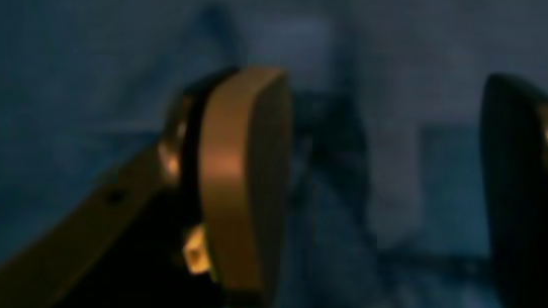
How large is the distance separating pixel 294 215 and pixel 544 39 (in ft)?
0.305

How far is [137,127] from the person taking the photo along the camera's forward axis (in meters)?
0.208

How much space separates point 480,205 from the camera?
0.151m

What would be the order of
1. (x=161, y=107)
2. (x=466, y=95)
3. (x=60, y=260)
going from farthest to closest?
1. (x=161, y=107)
2. (x=466, y=95)
3. (x=60, y=260)

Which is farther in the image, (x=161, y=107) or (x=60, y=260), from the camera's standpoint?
(x=161, y=107)

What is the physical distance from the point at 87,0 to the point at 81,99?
3.5 cm

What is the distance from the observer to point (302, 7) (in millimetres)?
171

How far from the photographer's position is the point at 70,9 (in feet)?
0.710

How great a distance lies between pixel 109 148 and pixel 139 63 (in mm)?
34

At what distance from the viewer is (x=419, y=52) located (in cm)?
15.5

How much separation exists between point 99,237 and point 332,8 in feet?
0.368

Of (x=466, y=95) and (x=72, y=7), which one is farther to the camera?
(x=72, y=7)

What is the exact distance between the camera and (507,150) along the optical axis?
9.7cm

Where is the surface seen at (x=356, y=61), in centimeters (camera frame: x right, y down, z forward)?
(2.5, -2.8, 16.5)

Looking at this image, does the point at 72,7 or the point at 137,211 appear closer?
the point at 137,211

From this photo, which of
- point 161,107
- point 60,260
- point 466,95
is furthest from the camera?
point 161,107

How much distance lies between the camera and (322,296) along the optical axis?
0.180m

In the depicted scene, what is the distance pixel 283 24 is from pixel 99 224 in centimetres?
11.0

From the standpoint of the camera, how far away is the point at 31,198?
23.8 centimetres

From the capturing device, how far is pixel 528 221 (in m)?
0.086

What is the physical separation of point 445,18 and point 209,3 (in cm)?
7.8

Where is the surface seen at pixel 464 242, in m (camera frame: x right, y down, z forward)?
(0.056, 0.026, 0.155)

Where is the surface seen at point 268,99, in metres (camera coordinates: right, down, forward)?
(-0.001, -0.010, 0.101)
